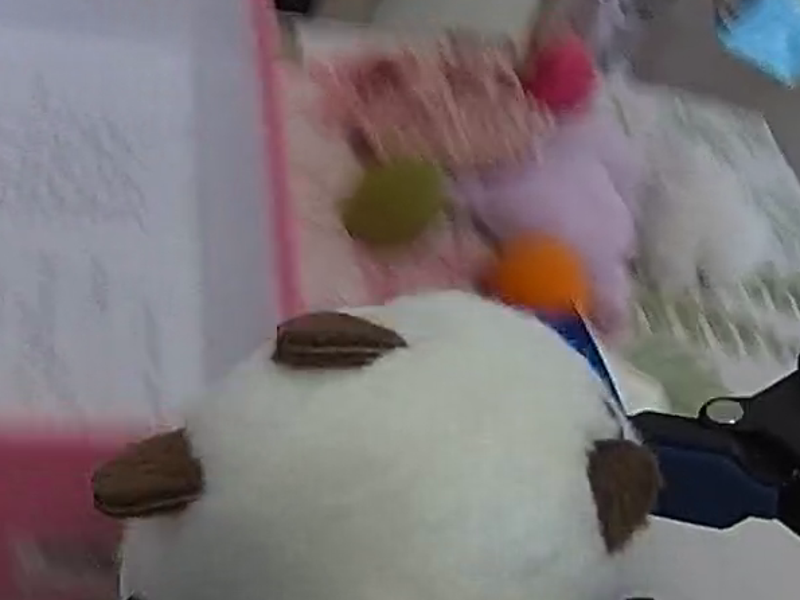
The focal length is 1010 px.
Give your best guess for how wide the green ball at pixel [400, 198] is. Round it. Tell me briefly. Best guess: 4 centimetres.
